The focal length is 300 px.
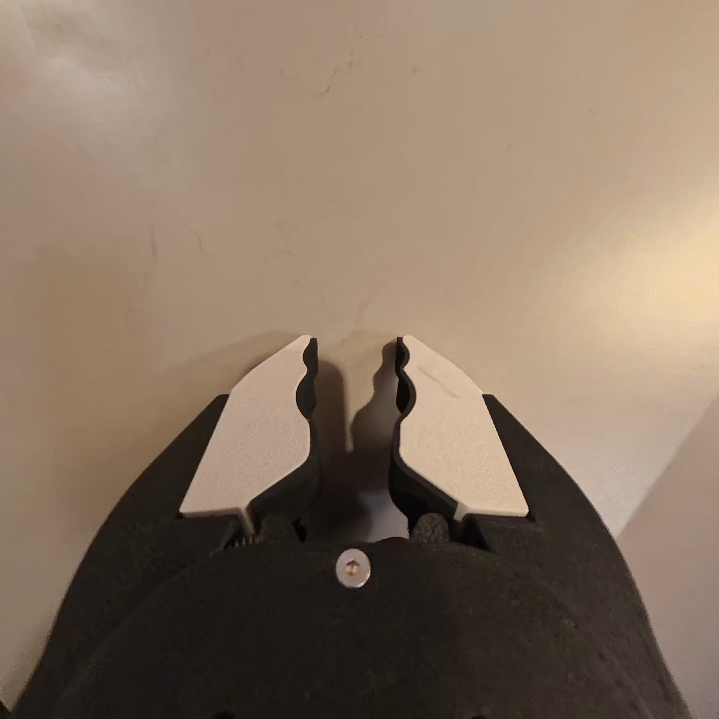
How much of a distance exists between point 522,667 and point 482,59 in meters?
0.25

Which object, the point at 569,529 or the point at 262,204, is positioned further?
the point at 262,204

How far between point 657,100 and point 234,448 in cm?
27.1

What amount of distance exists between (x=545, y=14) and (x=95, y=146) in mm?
266

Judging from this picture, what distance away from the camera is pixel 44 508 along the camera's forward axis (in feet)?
0.45

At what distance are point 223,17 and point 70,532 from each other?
0.937 feet

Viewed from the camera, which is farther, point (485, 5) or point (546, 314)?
point (485, 5)

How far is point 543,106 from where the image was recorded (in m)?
0.17

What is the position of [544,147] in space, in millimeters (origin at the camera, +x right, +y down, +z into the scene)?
(100, -114, 163)

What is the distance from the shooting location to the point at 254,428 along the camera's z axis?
0.266 ft

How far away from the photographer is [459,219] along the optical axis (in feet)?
0.52

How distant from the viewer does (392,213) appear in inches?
6.22

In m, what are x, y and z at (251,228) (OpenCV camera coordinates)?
(-0.057, -0.068, 0.157)

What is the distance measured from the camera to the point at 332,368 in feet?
0.48

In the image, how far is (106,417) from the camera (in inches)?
5.62

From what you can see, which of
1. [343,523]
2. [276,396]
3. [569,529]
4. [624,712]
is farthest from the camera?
[343,523]

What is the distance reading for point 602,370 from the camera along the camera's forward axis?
14.4 cm

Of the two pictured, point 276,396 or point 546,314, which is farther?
point 546,314

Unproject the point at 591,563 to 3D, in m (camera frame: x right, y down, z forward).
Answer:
(0.042, 0.036, 0.054)

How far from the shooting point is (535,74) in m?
0.17

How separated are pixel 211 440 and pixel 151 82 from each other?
0.22 metres

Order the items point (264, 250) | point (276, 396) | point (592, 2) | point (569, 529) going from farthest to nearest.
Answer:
point (592, 2), point (264, 250), point (276, 396), point (569, 529)

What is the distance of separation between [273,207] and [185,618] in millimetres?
165
